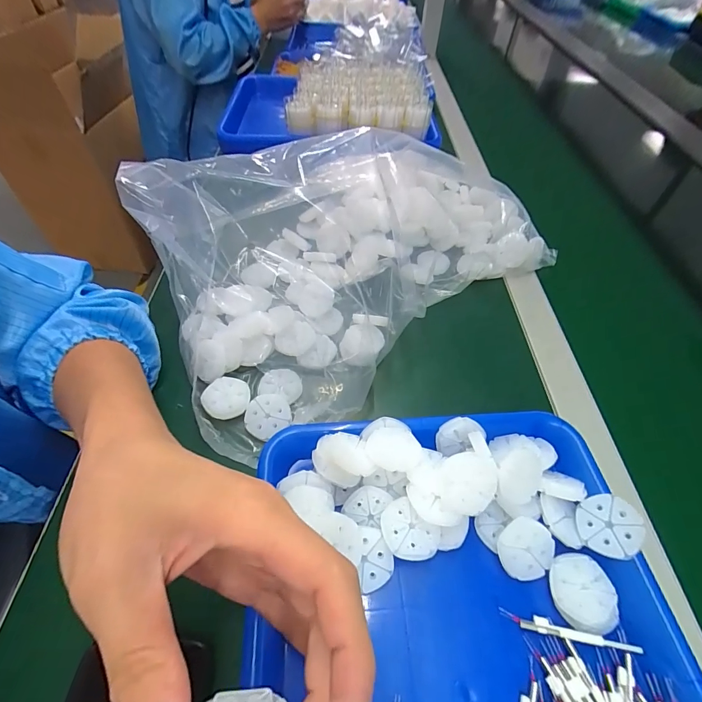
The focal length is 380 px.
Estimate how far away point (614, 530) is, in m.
0.249
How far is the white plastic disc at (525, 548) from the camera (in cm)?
25.3
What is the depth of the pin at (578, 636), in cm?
23.4
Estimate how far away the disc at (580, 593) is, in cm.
24.1
